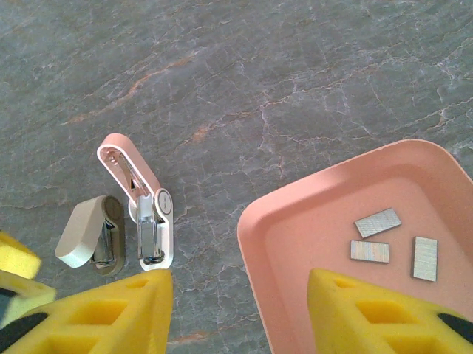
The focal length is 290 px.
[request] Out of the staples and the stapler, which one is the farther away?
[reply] the stapler
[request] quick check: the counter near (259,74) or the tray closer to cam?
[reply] the tray
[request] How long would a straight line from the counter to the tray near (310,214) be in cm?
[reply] 14.6 centimeters
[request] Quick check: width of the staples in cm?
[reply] 1.3 centimeters
